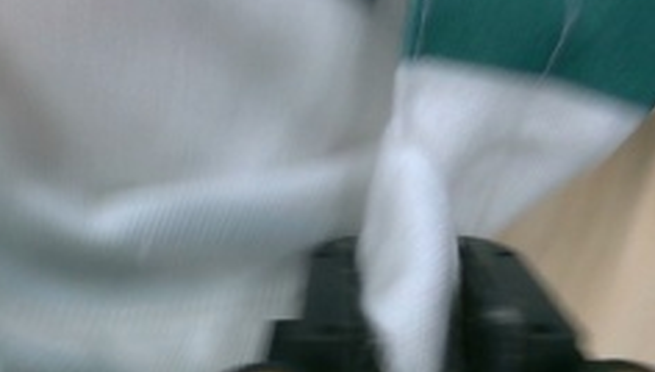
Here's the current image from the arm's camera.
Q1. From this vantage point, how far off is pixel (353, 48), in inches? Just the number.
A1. 5.8

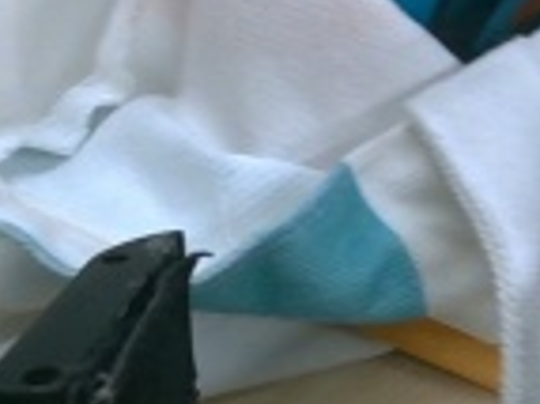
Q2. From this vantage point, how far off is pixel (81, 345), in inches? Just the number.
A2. 3.0

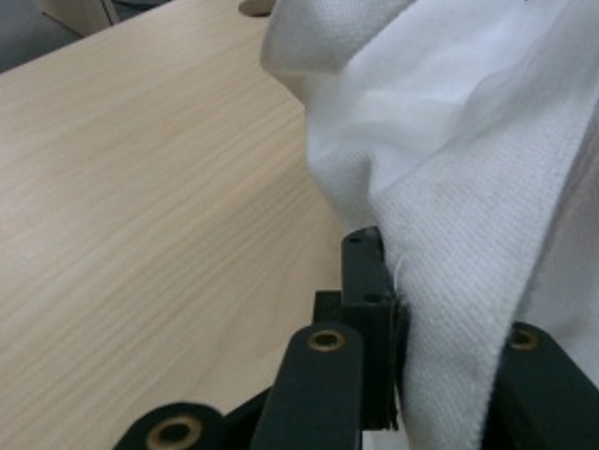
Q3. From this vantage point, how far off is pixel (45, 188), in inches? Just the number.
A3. 13.0

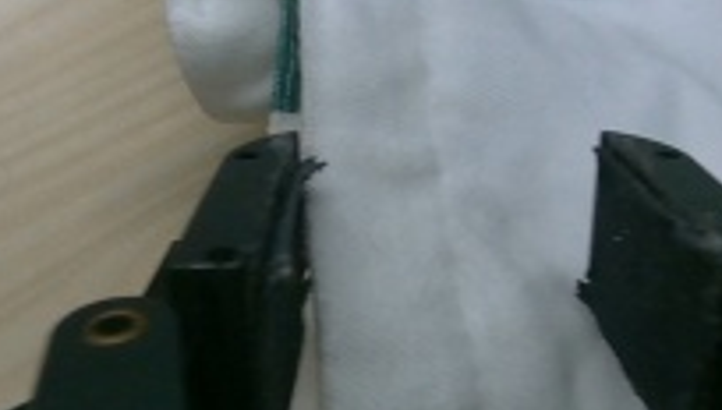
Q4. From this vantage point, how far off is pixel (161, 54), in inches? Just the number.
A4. 8.0

